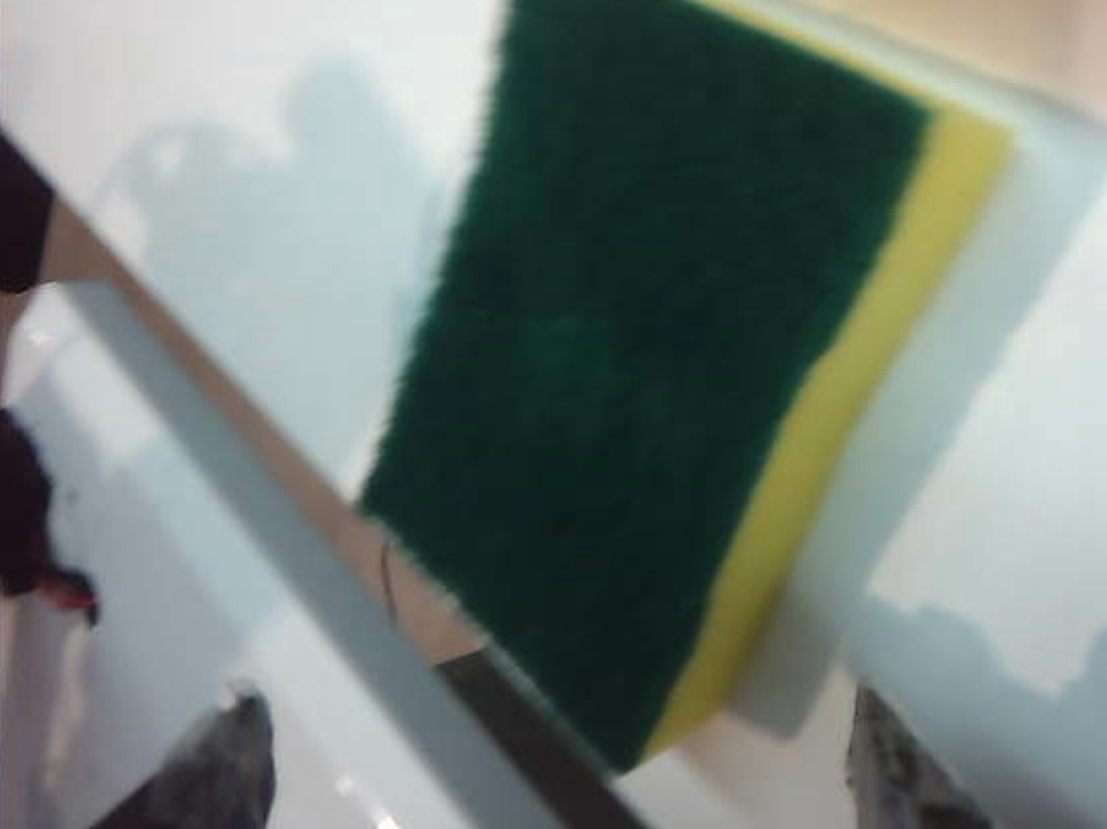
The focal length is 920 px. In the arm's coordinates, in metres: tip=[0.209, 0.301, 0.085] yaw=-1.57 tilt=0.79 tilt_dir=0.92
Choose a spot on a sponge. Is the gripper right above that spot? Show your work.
Sponge: at (661, 426)
Spot straight below the gripper: (783, 585)
Gap right in the image ≈ -0.012 m
Gap up in the image ≈ 0.022 m
Image right, in the arm's axes = (cos(yaw), sin(yaw)) = (cos(-1.57), sin(-1.57)) = (0.001, -1.000)
Image up, in the arm's axes = (-sin(yaw), cos(yaw)) = (1.000, 0.001)
Move = gap right * image right + gap up * image up = -0.012 * (0.001, -1.000) + 0.022 * (1.000, 0.001) = (0.022, 0.012) m
Goal = tip + move = (0.209, 0.301) + (0.022, 0.012) = (0.231, 0.313) m
Length of the move = sqrt(0.022^2 + 0.012^2) = 0.025 m
Lined up (within 0.02 m)? 0.025 >= 0.02, so no
